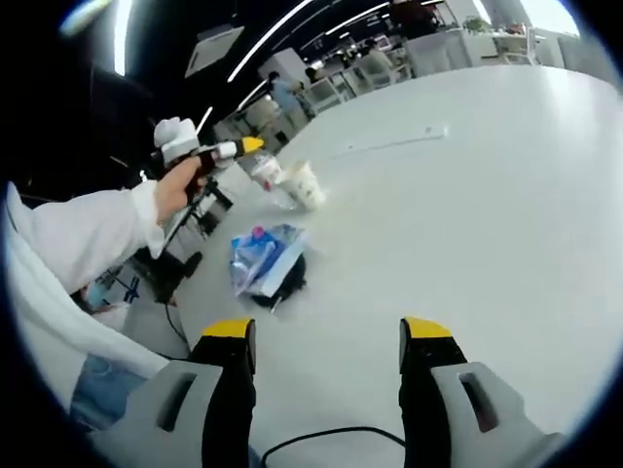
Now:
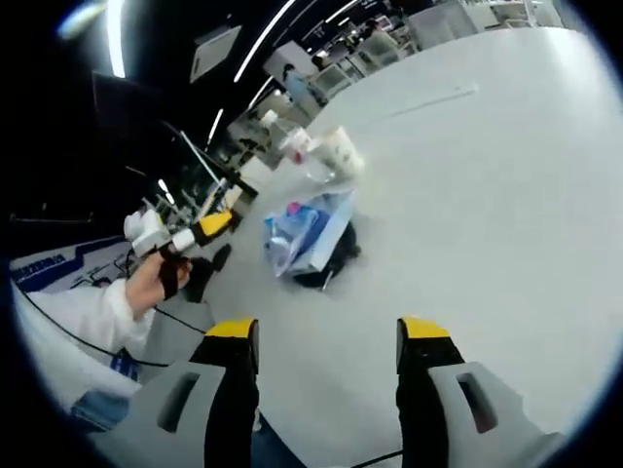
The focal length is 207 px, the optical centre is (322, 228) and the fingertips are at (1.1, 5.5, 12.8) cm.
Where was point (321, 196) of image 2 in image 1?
[282, 226]
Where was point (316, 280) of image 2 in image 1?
[269, 302]
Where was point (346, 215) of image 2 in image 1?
[296, 252]
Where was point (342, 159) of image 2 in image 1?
[304, 193]
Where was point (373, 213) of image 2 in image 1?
[324, 248]
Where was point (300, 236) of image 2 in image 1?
[258, 263]
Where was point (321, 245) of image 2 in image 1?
[273, 274]
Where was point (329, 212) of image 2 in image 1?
[285, 244]
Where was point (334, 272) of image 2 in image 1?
[282, 298]
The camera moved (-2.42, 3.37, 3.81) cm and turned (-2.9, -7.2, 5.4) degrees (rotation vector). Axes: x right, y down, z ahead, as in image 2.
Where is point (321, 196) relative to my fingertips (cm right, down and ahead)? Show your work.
Same point in image 1: (282, 226)
Lens distortion: small
With the camera's turn undone = (282, 226) rotated by (2.9, 7.2, -5.4) degrees = (308, 218)
Shift in y = 218 - 196 = 22 px
Pixels from centre = 218 - 228 = -10 px
Depth = (focal length × move down - pixels from centre × move ahead) / shift = (207 × 3.37 - (-10) × 3.81) / 22 = (697.59 - (-38.1)) / 22 = 735.69 / 22 = 33.4 cm
Right of the camera = (x - centre x) × depth / focal length = (321 - 322) × 33.4 / 207 = -0.2 cm
Down from the camera = (y - centre y) × depth / focal length = (196 - 228) × 33.4 / 207 = -5.2 cm
From the fingertips = (right, down, depth) - fingertips = (-0.2, -5.2, 33.4) - (1.1, 5.5, 12.8) = (-1.3, -10.7, 20.6) cm
Is that point where the fingertips would close? no
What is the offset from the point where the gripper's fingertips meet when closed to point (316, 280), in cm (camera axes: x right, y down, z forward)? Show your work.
Same point in image 1: (269, 302)
Lens distortion: too large to triangulate
Estimated depth ≈ 25.0 cm
Right of the camera = (x - centre x) × depth / focal length = (316 - 322) × 25.0 / 207 = -0.7 cm
Down from the camera = (y - centre y) × depth / focal length = (280 - 228) × 25.0 / 207 = 6.3 cm
From the fingertips = (right, down, depth) - fingertips = (-0.7, 6.3, 25.0) - (1.1, 5.5, 12.8) = (-1.8, 0.8, 12.2) cm
Is that point where the fingertips would close? no
